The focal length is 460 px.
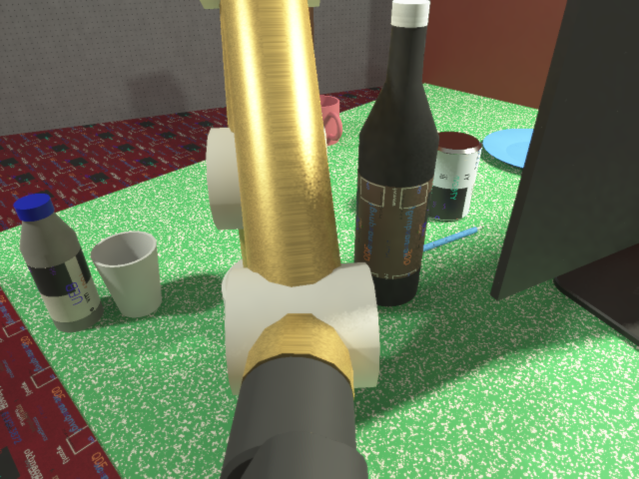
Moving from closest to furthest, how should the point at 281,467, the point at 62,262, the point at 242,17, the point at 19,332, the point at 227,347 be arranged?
the point at 281,467 < the point at 227,347 < the point at 242,17 < the point at 62,262 < the point at 19,332

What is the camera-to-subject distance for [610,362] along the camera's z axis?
1.462 feet

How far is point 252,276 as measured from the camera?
1.081 ft

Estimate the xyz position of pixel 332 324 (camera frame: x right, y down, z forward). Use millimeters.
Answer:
(9, 57, 307)

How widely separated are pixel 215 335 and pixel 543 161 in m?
0.349

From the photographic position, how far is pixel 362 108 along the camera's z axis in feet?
3.525

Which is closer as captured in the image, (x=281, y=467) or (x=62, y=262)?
(x=281, y=467)

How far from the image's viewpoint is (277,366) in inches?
10.43

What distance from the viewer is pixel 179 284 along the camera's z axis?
0.549 metres

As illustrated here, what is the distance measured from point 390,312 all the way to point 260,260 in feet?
0.730

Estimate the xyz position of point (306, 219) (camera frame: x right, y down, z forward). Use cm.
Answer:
(-1.0, -1.5, 32.8)

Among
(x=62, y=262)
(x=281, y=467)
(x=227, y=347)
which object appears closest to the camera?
(x=281, y=467)

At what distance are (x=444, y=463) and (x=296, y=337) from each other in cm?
18.0

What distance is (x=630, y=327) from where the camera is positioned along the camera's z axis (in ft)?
1.542

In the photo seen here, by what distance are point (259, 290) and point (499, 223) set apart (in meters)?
0.456

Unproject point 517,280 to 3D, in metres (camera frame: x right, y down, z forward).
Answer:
(0.148, 0.031, 0.343)

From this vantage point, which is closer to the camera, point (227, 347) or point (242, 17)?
point (227, 347)

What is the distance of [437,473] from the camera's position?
0.357 m

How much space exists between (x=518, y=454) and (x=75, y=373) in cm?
40.3

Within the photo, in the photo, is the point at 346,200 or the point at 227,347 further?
the point at 346,200

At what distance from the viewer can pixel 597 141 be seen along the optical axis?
299 millimetres

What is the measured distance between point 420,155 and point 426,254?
0.209m

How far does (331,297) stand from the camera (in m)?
0.314
